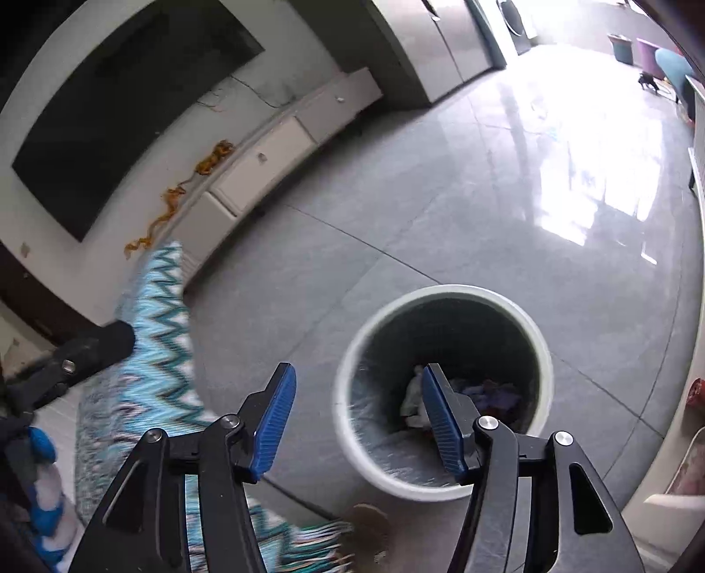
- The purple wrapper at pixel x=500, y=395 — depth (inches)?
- 13.0 inches or so.
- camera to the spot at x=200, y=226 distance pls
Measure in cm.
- 117.8 centimeters, roughly.
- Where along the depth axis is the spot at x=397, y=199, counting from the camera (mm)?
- Around 897 millimeters.
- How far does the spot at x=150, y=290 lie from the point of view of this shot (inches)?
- Depth: 12.7 inches.
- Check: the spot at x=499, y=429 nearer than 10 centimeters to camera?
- Yes
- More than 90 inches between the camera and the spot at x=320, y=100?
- No
